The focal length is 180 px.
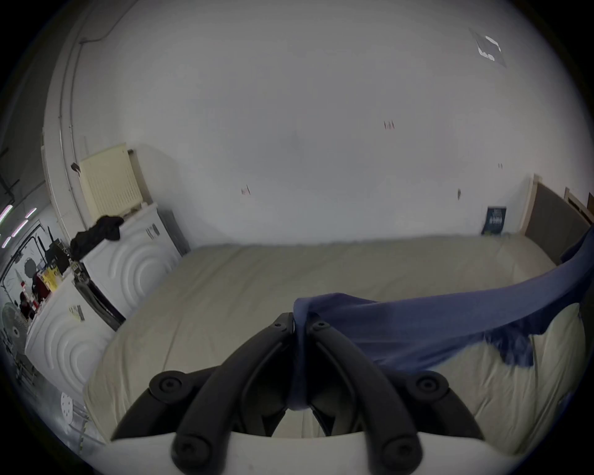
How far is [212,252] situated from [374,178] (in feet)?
2.789

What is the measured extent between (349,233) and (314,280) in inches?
13.10

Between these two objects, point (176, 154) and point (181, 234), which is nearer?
point (176, 154)

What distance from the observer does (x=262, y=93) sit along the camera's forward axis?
21.06 inches

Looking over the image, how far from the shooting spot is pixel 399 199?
2.130ft

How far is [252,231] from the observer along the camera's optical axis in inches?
36.18

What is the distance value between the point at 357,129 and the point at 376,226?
1.391 ft

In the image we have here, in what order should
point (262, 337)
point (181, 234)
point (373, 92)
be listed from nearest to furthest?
point (262, 337)
point (373, 92)
point (181, 234)

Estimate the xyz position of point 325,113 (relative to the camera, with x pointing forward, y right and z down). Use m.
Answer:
(0.540, 0.105, -0.463)

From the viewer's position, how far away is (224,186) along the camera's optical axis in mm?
808

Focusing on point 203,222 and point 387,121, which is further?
point 203,222

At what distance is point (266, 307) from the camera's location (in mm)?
506

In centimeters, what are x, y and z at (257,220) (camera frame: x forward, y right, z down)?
(87.5, -20.3, -8.8)

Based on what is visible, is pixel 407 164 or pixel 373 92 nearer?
pixel 373 92

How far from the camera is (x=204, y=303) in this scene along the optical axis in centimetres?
55.5

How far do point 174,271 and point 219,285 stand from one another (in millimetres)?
371

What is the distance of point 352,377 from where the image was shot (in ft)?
0.159

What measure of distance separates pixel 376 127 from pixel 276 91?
405 mm

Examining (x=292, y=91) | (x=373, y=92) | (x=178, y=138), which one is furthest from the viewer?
(x=178, y=138)

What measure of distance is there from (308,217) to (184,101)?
87.7 cm

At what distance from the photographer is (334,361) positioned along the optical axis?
6.1 cm

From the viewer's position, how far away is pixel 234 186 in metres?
0.797

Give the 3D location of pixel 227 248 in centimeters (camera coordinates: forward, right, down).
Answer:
(86.8, -36.1, 5.5)
